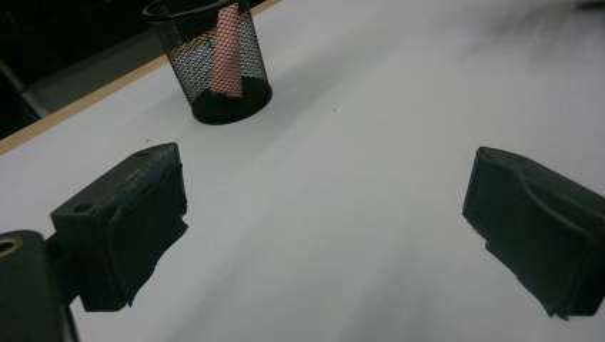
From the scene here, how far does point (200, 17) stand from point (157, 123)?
0.129 m

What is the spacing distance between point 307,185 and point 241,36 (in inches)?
5.54

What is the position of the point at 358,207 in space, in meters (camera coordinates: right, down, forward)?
(0.035, 0.022, 0.191)

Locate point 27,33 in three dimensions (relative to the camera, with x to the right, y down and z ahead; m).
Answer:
(-1.200, -0.602, 1.345)

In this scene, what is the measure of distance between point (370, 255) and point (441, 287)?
0.120ft

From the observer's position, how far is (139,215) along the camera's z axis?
7.4 centimetres

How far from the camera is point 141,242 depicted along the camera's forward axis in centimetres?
7.5

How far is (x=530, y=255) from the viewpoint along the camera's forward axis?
0.070 meters

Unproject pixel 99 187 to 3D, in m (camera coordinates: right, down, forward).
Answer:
(-0.047, 0.004, 0.071)

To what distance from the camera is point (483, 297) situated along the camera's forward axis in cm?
14.0

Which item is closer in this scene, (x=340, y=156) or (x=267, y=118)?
(x=340, y=156)

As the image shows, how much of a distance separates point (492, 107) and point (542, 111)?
0.108 ft

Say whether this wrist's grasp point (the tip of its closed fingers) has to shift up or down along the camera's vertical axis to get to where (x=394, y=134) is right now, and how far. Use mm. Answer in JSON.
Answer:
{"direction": "up", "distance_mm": 30}

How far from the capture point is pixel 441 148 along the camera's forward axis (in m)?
0.217

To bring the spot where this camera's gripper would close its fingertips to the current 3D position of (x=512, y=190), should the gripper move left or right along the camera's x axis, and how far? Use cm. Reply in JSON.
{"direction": "right", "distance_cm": 4.1}

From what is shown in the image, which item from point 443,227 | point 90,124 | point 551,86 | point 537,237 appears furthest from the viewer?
point 90,124

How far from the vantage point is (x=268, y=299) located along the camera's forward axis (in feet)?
0.511

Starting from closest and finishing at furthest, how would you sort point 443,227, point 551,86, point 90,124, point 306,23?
1. point 443,227
2. point 551,86
3. point 90,124
4. point 306,23

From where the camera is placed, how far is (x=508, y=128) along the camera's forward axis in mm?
222

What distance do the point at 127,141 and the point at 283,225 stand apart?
19.9 centimetres

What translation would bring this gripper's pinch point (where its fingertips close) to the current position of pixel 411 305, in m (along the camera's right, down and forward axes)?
(0.041, 0.060, 0.031)

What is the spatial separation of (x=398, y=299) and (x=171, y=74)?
1.279ft

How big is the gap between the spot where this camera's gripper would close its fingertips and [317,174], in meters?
0.106

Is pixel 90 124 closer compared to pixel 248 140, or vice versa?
pixel 248 140

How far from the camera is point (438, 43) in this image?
1.129 feet

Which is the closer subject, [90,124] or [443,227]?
[443,227]

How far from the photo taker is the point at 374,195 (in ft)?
0.641
